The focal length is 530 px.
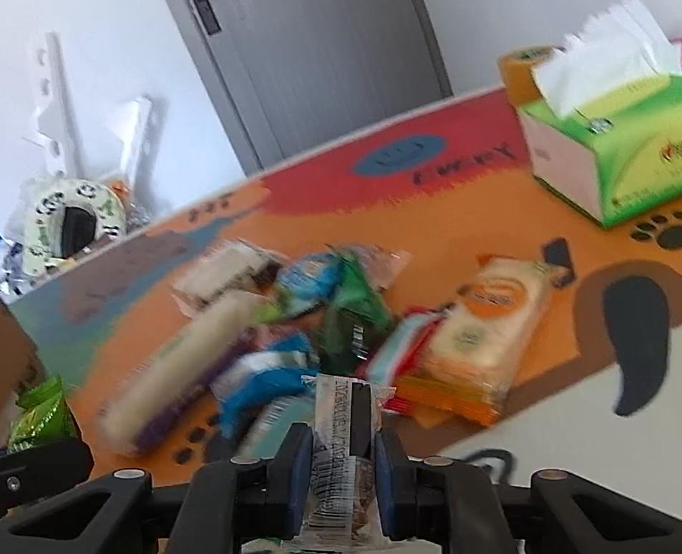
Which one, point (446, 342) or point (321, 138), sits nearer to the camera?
point (446, 342)

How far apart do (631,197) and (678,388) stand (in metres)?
0.142

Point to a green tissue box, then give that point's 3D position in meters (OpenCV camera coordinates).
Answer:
(635, 153), at (0.174, -0.076, 0.279)

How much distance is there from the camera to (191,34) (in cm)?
176.2

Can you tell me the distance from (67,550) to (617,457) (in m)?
0.195

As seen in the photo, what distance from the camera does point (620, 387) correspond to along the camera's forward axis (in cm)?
21.0

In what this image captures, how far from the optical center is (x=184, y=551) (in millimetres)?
63

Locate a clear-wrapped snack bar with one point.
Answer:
(343,468)

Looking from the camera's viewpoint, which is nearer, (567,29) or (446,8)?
(567,29)

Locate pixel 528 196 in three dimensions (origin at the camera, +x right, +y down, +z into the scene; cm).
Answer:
(13.6, -6.0, 37.1)

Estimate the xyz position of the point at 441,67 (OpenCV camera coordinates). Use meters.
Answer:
(0.389, -0.823, 1.967)

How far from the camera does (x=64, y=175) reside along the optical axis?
1750 millimetres

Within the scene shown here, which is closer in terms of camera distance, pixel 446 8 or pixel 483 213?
pixel 483 213

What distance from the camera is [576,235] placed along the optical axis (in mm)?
313

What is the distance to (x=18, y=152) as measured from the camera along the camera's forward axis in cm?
180.2

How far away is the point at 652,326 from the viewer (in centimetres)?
23.0

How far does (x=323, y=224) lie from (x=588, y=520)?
1.287 ft

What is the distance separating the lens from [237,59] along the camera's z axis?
183.7 centimetres

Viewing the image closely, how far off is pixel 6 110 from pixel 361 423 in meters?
2.159
